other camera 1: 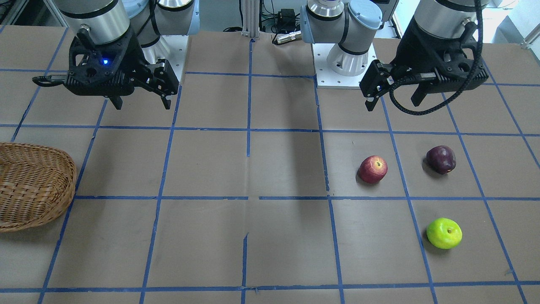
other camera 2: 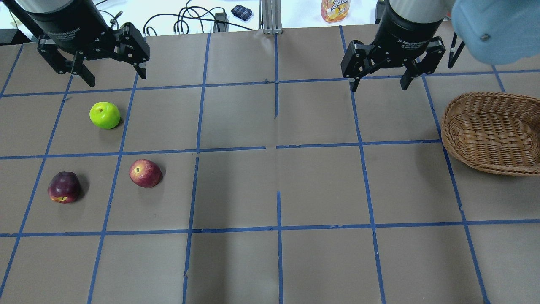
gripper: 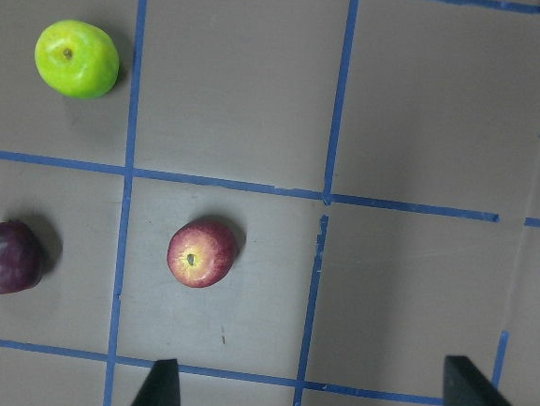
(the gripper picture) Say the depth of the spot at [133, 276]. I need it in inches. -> Roughly 21.2 inches from the viewpoint.
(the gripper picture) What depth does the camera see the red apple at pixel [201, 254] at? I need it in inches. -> About 18.5 inches from the camera.
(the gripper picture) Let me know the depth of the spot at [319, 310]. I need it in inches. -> About 20.9 inches.
